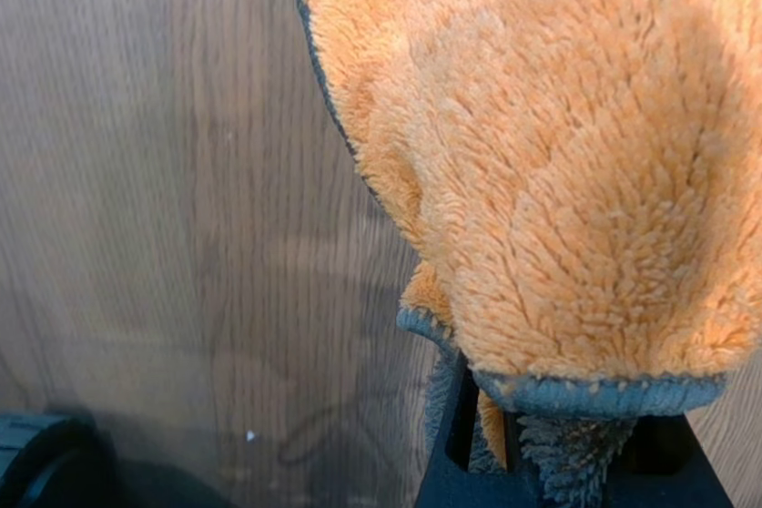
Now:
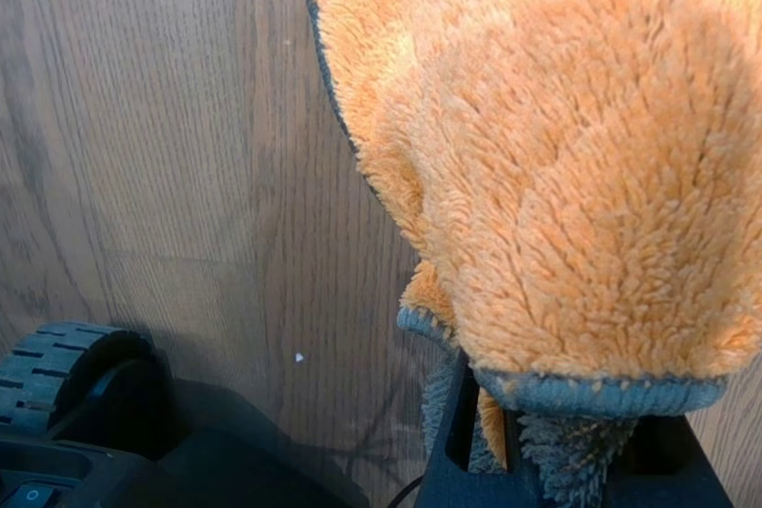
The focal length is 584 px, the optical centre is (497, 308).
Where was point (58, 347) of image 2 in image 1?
out of view
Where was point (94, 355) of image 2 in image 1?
[30, 453]
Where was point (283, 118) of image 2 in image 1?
[227, 207]
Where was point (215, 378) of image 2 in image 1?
[163, 457]
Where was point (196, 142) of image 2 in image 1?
[136, 230]
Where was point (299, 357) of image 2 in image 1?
[251, 435]
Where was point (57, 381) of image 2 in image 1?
out of view
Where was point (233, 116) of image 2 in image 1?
[175, 205]
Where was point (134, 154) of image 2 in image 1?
[70, 242]
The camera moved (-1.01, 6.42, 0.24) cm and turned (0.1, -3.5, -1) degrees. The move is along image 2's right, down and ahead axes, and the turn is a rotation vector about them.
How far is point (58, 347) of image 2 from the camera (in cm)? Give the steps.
In image 1: out of view, so can't triangulate
Estimated depth: about 41.6 cm
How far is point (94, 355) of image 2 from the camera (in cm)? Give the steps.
In image 1: (30, 453)
Lens distortion: small
Corrected for the turn = (30, 453) rotated by (-0.1, 3.5, 1) degrees = (83, 440)
Disparity in y = 440 - 355 = 85 px
Pixels from centre = 440 - 308 = 132 px
Depth = (focal length * move down - pixels from centre * move ahead) / disparity = (584 * 6.42 - 132 * 0.24) / 85 = (3749.28 - 31.68) / 85 = 3717.6 / 85 = 43.7 cm
